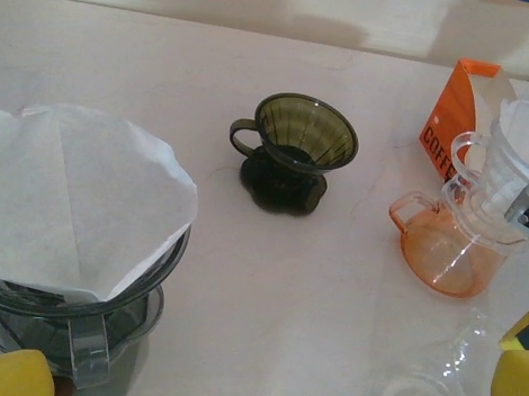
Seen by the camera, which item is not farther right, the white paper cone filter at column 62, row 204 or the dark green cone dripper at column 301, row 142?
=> the white paper cone filter
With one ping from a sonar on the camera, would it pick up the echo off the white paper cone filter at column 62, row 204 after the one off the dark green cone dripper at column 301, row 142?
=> no
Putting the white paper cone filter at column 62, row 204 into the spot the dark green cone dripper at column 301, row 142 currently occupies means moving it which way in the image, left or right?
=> right
